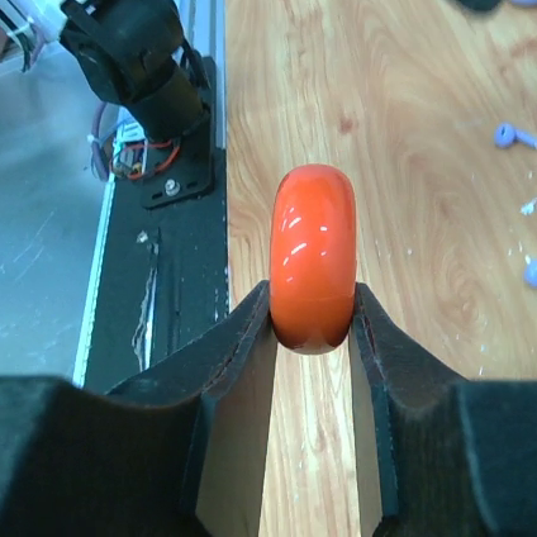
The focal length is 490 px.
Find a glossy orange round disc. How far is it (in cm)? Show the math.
Position in the image: (313, 256)
Edges: (313, 165), (313, 353)
Apparent size = 353 − 165 = 188 px
True size ≈ 4.6 cm
Depth = focal length × true size ÷ apparent size = 490 × 4.6 ÷ 188 = 12.0 cm
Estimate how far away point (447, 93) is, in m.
0.42
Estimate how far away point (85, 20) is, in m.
0.36
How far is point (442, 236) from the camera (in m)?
0.34
